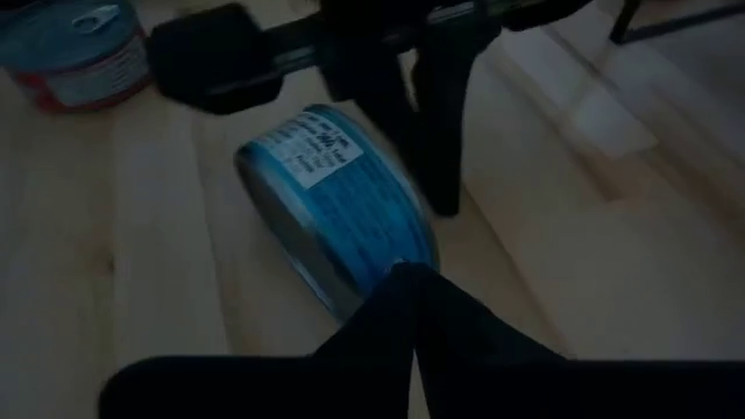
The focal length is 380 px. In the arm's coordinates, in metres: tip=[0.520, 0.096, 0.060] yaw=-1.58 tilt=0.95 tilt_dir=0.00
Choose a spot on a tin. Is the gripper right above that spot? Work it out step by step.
Tin: at (330, 191)
Where the gripper would land: (403, 339)
Offset right in the image ≈ -0.023 m
Offset up in the image ≈ 0.020 m
Image right, in the arm's axes = (cos(yaw), sin(yaw)) = (cos(-1.58), sin(-1.58)) = (-0.009, -1.000)
Image up, in the arm's axes = (-sin(yaw), cos(yaw)) = (1.000, -0.009)
Move = offset right · image right + offset up · image up = -0.023 · (-0.009, -1.000) + 0.020 · (1.000, -0.009) = (0.020, 0.023) m
Target = tip + move = (0.520, 0.096) + (0.020, 0.023) = (0.540, 0.119) m
Length of the move = √(0.020² + 0.023²) = 0.030 m
Lined up (within 0.02 m)? 0.030 ≥ 0.02, so no
